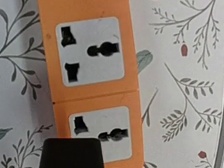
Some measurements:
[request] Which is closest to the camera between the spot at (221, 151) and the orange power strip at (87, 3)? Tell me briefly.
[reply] The orange power strip at (87, 3) sits closer.
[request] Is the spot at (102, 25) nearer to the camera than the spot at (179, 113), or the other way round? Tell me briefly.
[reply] The spot at (102, 25), it seems.
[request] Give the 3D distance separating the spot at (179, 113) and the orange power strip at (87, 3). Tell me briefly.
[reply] Around 10.8 centimetres.
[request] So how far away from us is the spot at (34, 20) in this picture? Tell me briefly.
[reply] Maybe 15.8 centimetres.
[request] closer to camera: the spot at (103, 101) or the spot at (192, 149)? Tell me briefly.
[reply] Going with the spot at (103, 101).
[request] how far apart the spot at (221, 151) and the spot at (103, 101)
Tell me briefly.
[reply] About 13.4 centimetres, straight-line.
